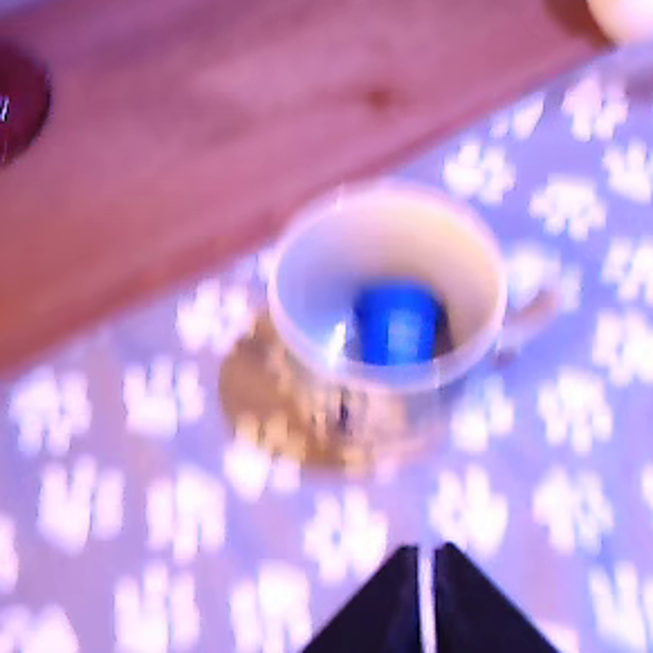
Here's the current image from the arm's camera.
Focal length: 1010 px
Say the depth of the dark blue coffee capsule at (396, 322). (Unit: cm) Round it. About 36 cm.
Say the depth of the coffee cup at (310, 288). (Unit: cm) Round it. About 36 cm.
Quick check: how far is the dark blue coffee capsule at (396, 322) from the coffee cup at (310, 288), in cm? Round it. Best guess: 3 cm.
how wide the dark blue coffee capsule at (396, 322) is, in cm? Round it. That'd be about 3 cm.
